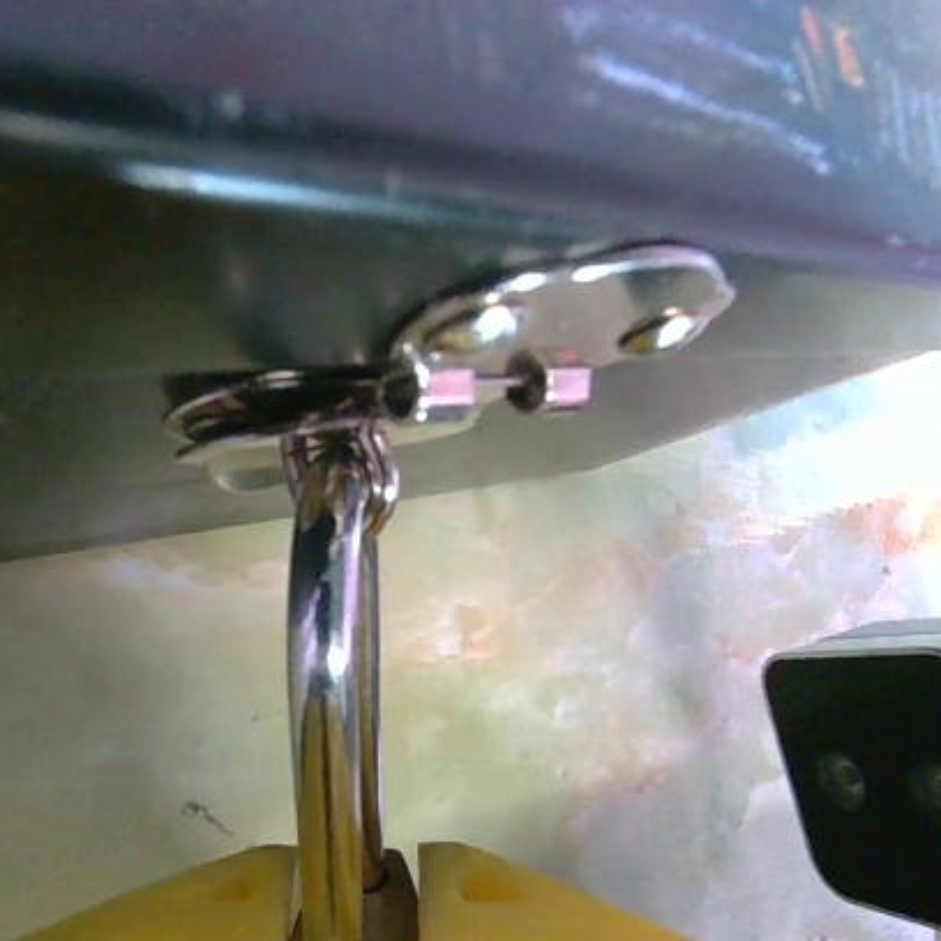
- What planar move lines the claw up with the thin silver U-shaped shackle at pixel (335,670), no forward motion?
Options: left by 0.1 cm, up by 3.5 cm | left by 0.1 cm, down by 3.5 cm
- left by 0.1 cm, up by 3.5 cm
